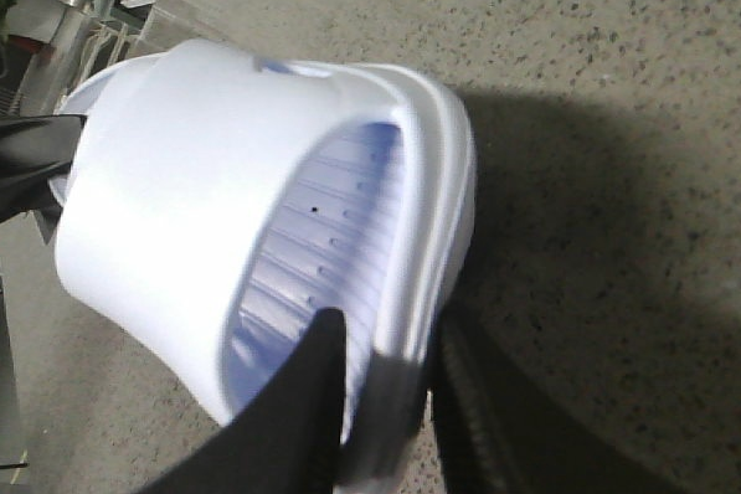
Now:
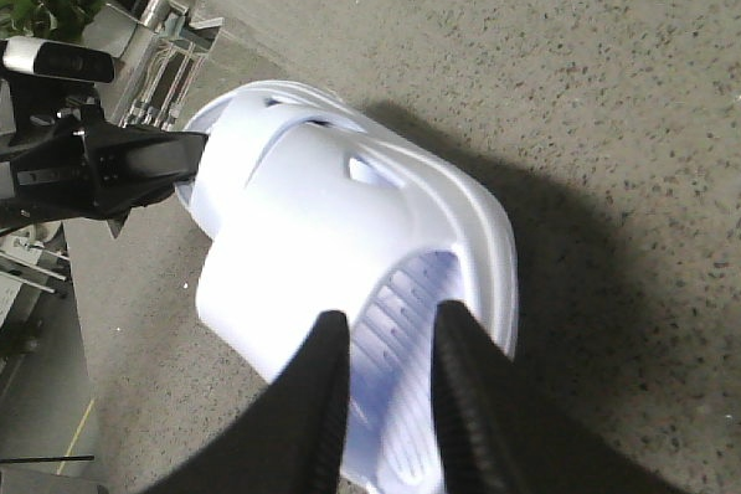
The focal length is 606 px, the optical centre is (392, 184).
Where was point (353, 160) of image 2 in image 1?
moved
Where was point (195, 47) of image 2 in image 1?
[129, 29]
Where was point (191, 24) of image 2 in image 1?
[123, 2]
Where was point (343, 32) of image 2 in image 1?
[292, 3]
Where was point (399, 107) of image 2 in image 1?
hidden
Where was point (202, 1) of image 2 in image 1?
out of view
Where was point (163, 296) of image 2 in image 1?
[96, 316]
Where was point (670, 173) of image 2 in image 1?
out of view
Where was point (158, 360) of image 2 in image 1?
[92, 394]
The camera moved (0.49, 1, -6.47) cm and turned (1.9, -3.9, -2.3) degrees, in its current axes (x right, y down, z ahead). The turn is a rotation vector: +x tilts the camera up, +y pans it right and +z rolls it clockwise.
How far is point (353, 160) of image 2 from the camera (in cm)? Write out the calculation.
Match in image 1: it moved, so can't triangulate
Depth ≈ 23.1 cm
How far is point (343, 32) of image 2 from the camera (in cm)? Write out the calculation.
Match in image 1: (292, 3)
Lens distortion: small
Without the rotation = (292, 3) rotated by (-1.9, 3.9, 2.3) degrees = (341, 23)
Disparity in y = 23 - 32 = -9 px, too small to triangulate
Depth ≈ 49.5 cm
